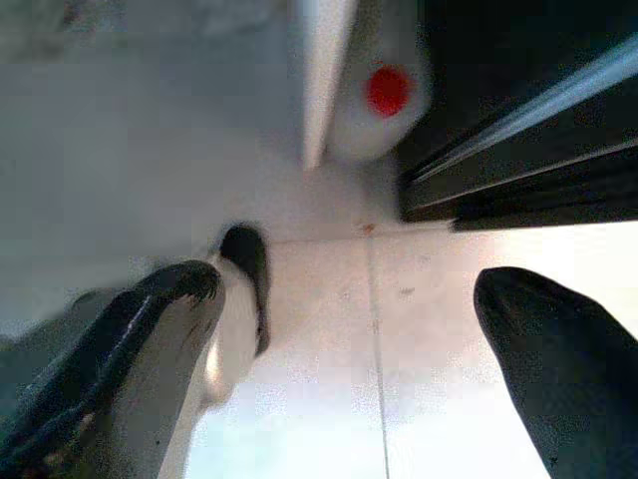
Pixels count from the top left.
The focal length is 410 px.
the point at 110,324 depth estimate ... 6.8 cm
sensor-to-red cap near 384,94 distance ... 38.0 cm
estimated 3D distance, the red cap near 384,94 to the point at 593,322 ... 34.5 cm
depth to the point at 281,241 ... 60.8 cm
